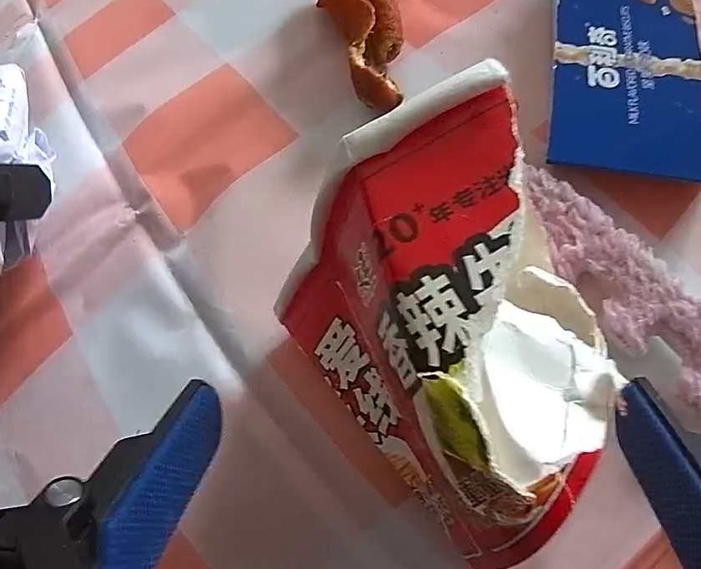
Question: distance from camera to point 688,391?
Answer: approx. 11.0cm

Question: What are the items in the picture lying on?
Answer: A checked tablecloth

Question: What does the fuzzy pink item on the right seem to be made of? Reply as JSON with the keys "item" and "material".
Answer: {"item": "fuzzy pink item", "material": "soft yarn or fabric"}

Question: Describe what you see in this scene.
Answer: A torn, crushed red noodle-style container with Chinese writing lies between two blue-padded gripper fingers on a checked tablecloth. Around it are a curled brown-orange peel-like scrap, a blue package, a fuzzy pink item and some crumpled white material at the left edge. It looks like a table littered with rubbish.

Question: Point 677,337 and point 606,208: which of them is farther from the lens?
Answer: point 606,208

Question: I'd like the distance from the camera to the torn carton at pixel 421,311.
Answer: approx. 8.9cm

